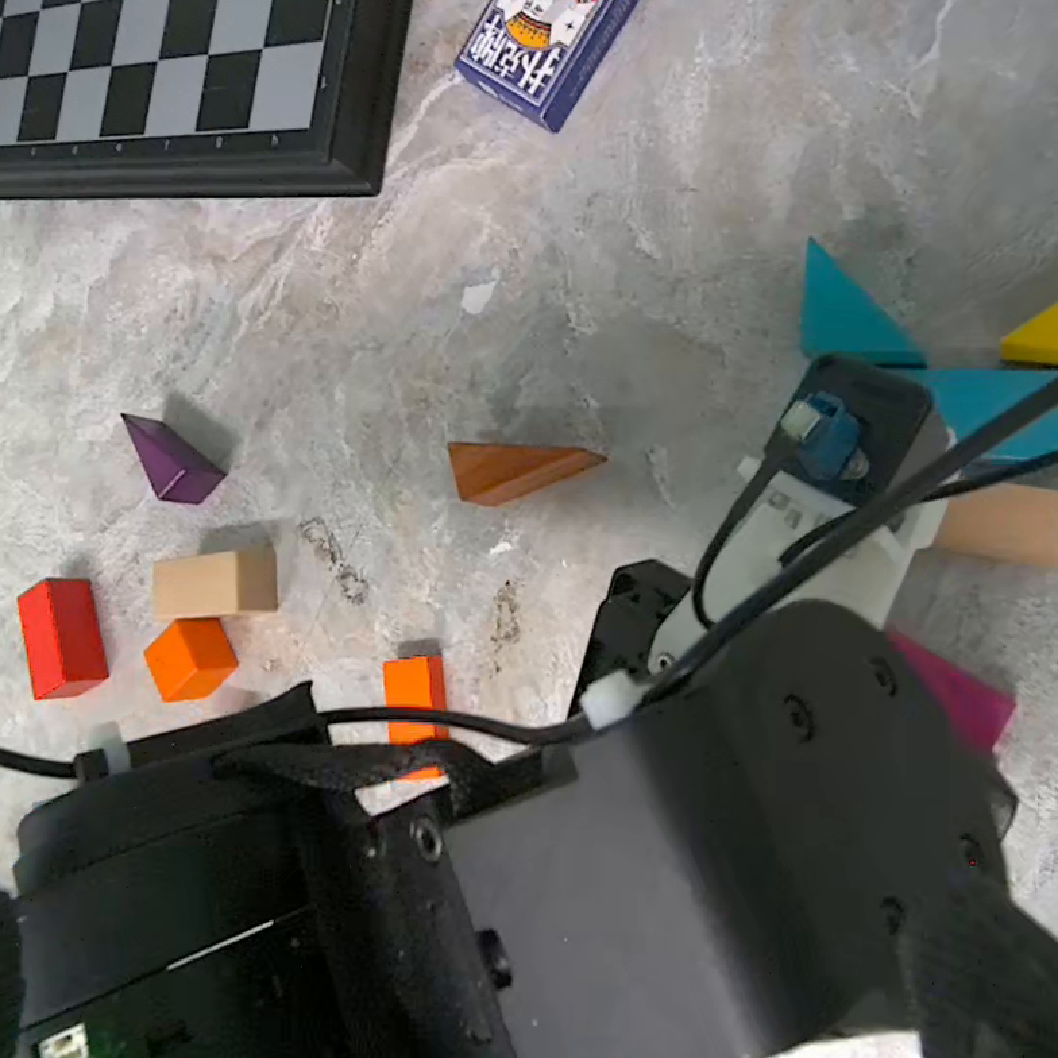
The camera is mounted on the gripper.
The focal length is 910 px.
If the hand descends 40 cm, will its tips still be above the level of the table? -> no
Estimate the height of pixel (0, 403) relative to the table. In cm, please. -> 0.0 cm
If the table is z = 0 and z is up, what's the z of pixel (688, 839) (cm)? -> 23.5 cm
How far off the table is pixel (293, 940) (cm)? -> 22.8 cm
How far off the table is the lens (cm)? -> 36.4 cm
